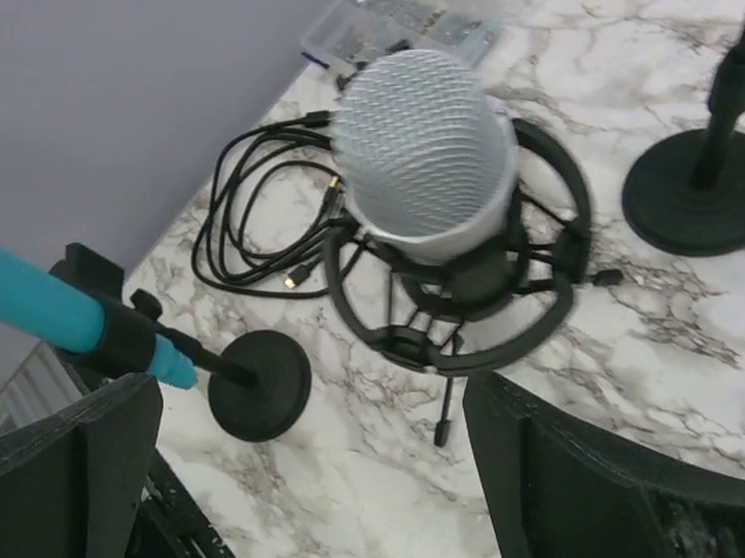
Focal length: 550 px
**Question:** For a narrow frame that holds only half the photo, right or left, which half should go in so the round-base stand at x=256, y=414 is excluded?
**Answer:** right

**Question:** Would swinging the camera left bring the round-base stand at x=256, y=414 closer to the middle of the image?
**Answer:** yes

